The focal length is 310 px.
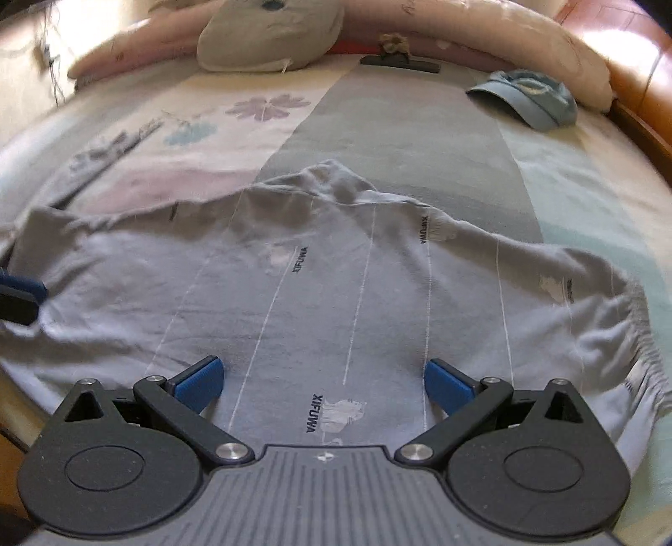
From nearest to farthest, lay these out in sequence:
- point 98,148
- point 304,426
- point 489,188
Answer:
1. point 304,426
2. point 489,188
3. point 98,148

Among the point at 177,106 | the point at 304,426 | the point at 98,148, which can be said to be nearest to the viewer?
the point at 304,426

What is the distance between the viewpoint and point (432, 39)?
1.777ft

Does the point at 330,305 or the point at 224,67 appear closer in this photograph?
the point at 330,305

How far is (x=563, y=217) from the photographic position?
0.728 ft

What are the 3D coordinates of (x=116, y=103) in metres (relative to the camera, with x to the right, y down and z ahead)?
(-0.455, -0.402, 0.476)

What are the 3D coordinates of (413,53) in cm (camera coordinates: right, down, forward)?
(21.1, -57.2, 57.9)

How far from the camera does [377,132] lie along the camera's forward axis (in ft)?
0.985

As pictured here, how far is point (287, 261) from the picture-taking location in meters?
0.187

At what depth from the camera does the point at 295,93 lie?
38.9cm

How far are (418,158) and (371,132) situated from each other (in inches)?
2.65

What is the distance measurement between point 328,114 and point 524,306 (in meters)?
0.299

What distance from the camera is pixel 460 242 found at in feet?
0.624

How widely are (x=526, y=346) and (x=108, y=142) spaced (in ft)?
1.723

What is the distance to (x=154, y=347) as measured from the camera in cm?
15.4

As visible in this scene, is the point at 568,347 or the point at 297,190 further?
the point at 297,190

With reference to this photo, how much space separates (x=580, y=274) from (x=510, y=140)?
0.237 m

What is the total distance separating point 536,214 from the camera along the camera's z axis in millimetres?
221

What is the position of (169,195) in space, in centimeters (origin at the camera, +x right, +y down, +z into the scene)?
(-13.9, -8.3, 24.4)

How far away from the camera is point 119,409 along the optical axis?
0.074 m

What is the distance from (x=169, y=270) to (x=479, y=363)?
7.53 inches

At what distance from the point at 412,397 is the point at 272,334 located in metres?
0.077

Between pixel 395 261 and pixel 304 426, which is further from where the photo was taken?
pixel 395 261
